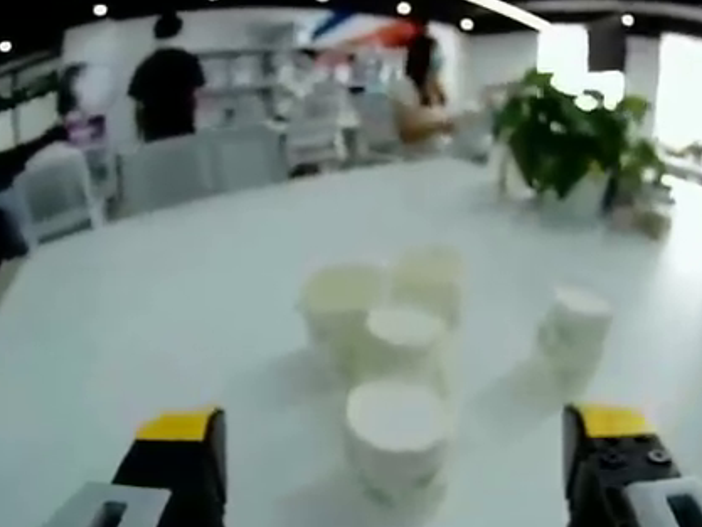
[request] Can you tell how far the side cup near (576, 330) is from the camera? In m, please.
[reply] 0.224 meters
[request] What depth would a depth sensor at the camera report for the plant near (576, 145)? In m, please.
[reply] 0.536 meters
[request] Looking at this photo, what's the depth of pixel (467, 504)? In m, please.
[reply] 0.179 meters
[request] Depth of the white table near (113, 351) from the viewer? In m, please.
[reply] 0.322 meters
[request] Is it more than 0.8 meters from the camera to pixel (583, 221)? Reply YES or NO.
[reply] NO
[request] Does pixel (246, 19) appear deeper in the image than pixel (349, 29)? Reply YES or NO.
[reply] NO
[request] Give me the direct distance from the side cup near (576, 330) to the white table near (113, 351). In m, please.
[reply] 0.441 meters
